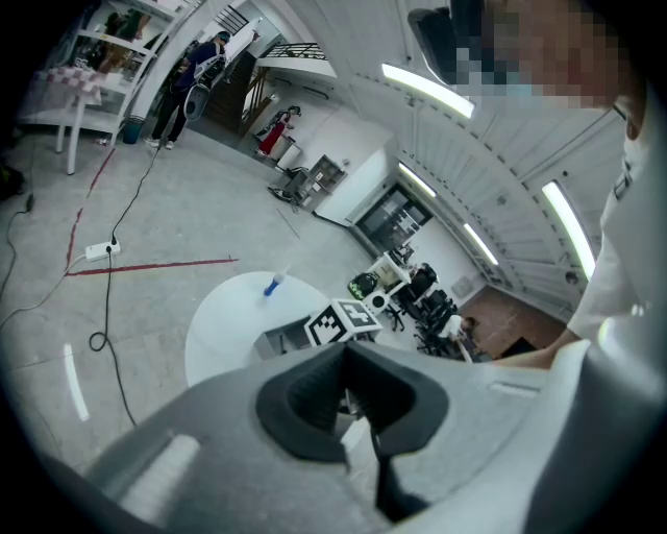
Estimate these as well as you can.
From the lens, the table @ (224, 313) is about 0.28 meters away.
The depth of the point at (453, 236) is 4.24 meters.
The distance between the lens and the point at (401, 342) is 2.78 meters.
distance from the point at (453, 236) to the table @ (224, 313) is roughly 5.61 meters
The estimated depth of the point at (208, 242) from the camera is 1.12 meters.
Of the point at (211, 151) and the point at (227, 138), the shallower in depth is the point at (211, 151).
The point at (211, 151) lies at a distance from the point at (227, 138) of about 0.72 meters.
